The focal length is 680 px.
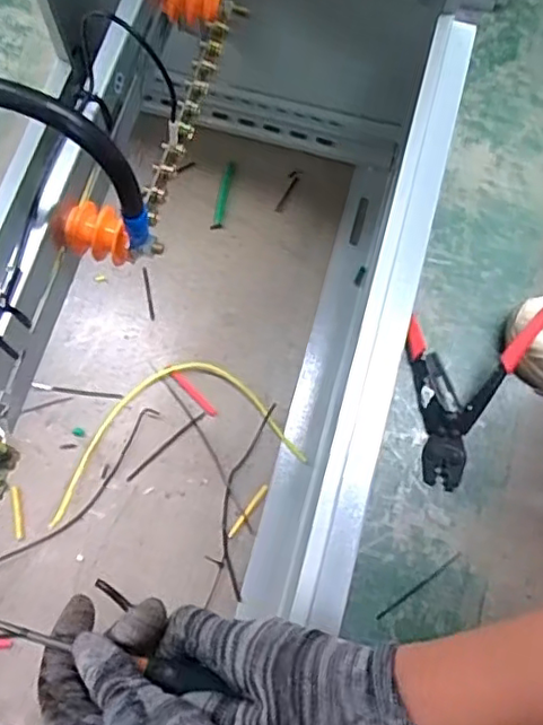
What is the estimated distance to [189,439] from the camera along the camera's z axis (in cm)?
64.8

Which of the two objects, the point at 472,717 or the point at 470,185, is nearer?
the point at 472,717

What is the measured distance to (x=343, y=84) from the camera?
0.681 metres

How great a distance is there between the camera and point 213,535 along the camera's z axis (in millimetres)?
627

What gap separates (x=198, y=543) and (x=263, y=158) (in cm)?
41.1

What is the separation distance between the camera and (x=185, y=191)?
2.358 feet

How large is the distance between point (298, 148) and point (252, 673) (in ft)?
1.852

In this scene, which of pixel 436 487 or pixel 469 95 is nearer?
pixel 436 487

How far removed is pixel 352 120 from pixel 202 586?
49.5cm

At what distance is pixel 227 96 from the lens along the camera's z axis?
732mm

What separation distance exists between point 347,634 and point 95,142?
47.1cm

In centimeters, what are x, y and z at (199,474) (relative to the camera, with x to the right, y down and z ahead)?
(-6.9, 10.6, 64.0)

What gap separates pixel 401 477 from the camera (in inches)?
25.57

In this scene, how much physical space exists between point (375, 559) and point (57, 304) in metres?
0.376

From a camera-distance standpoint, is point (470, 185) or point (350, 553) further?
point (470, 185)

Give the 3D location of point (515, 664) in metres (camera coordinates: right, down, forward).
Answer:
(0.104, 0.129, 0.301)

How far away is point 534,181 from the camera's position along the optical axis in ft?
2.435

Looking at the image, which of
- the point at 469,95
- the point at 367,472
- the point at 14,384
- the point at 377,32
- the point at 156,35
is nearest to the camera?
the point at 14,384

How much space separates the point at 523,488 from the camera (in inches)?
25.72

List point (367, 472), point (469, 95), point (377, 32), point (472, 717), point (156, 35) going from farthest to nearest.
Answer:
1. point (469, 95)
2. point (367, 472)
3. point (377, 32)
4. point (156, 35)
5. point (472, 717)

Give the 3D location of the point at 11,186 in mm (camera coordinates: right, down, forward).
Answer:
(-250, -169, 636)

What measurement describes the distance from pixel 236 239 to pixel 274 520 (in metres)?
0.289

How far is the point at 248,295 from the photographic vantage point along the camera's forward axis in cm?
70.0
